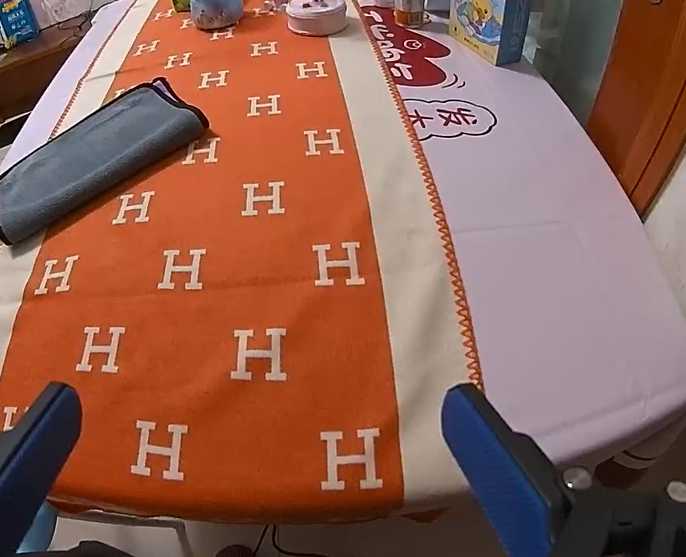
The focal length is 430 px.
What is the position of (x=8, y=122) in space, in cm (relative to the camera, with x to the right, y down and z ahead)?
(-195.7, -93.9, 186.1)

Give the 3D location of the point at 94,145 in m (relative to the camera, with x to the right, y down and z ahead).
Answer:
(-0.330, -0.181, 0.489)

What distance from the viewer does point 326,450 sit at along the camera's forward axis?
30.5cm

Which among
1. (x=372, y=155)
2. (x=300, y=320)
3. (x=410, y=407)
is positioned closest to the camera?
(x=410, y=407)

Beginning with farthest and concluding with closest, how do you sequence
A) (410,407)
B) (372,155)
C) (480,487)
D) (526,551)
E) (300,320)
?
(372,155), (300,320), (410,407), (480,487), (526,551)

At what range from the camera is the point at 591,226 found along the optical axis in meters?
0.42

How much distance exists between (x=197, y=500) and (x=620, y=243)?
0.49 m

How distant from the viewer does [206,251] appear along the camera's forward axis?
1.326 feet

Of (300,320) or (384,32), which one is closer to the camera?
(300,320)

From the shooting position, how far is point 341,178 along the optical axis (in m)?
0.46

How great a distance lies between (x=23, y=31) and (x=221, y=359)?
2684mm

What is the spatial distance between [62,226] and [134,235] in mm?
109

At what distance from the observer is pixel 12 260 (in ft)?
1.31

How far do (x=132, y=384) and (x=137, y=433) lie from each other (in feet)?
0.15

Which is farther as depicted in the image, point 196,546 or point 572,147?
point 196,546

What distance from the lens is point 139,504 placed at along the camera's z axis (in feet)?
0.92

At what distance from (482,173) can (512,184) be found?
38 mm

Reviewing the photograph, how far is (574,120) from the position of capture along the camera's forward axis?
532mm

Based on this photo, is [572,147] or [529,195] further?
[572,147]

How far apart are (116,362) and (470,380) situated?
0.996 ft

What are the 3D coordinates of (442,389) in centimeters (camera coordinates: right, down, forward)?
(8.2, 8.9, 33.1)

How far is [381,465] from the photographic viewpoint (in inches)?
11.76

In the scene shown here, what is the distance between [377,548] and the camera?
35.15 inches
